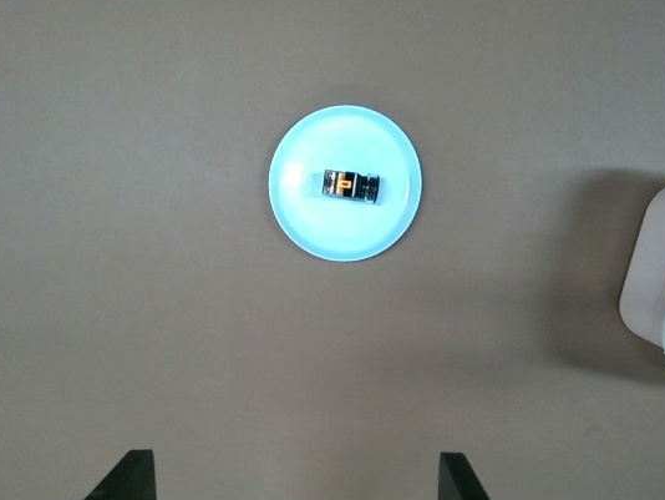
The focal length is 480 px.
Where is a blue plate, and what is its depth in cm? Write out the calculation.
Pixel: (341, 137)
Edges: (345, 106), (345, 261)
Size in the image = 261 - 106 = 155 px
Real size: about 18.5 cm
Distance = focal length * real size / size in the image = 480 * 18.5 / 155 = 57.3 cm
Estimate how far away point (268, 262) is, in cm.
62.4
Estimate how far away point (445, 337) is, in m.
0.63
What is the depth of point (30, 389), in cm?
66.4
